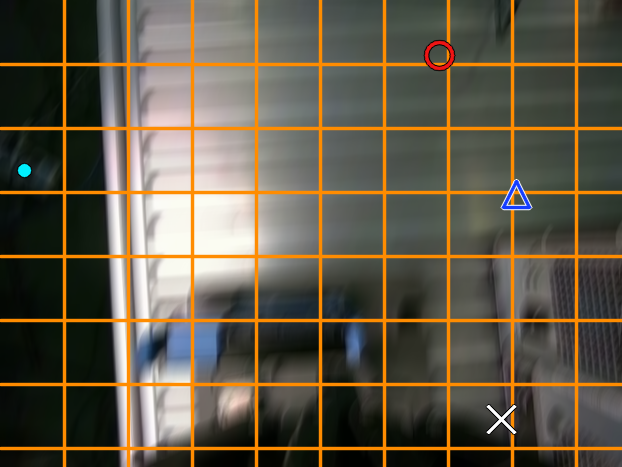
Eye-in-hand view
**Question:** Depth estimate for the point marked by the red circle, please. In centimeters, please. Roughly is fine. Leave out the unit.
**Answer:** 37

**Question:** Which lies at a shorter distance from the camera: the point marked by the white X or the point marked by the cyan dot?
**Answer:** point marked by the white X

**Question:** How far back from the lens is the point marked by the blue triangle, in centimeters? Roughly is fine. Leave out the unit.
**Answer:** 37

